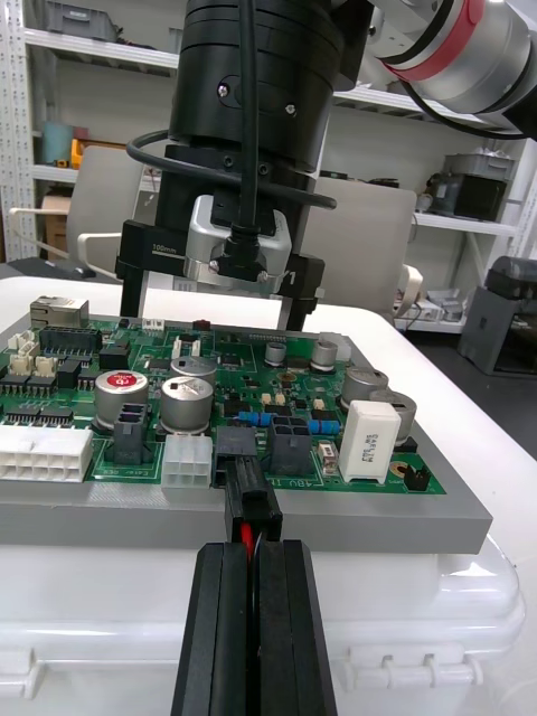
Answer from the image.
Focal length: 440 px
Measure how far the black socket at pixel (235, 442) and the white multi-pin connector at pixel (46, 453) are from each other.
Options: 56 millimeters | 117 millimeters

56 millimeters

Please report the distance between the lens and the white multi-pin connector at pixel (46, 453).
Options: 268 millimeters | 562 millimeters | 128 millimeters

128 millimeters

checking depth order, the spot at (66, 85) or the black socket at pixel (235, 442) nearer the camera?
Options: the spot at (66, 85) | the black socket at pixel (235, 442)

the black socket at pixel (235, 442)

